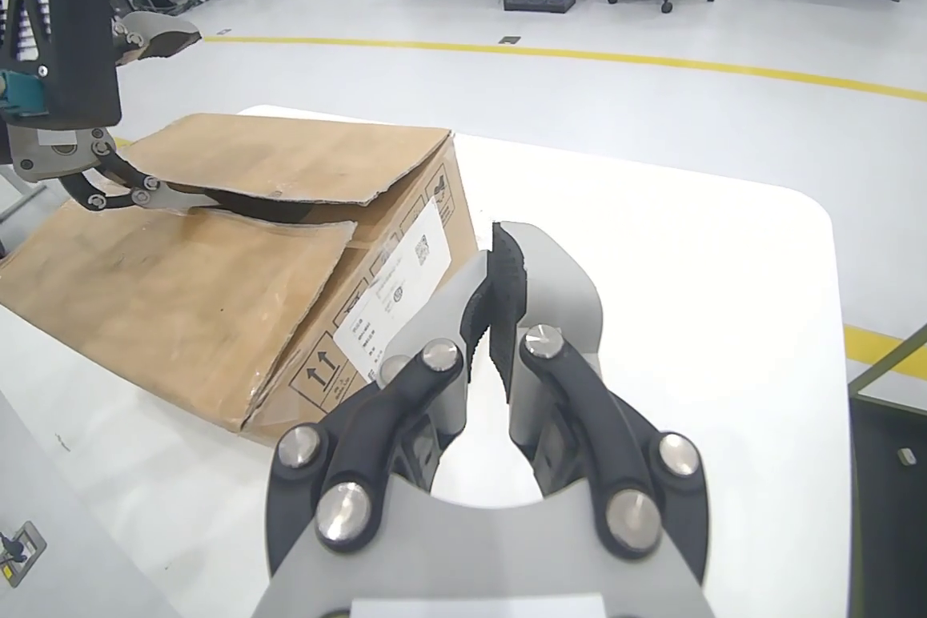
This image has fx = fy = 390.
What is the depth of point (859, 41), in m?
1.878
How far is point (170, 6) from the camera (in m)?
3.944
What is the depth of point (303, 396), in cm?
20.7
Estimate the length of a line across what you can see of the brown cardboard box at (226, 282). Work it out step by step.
Physical size ≈ 22.6 cm
Edges: (122, 376), (400, 127)
Apparent size = √((400 − 122)² + (376 − 127)²) = 373 px
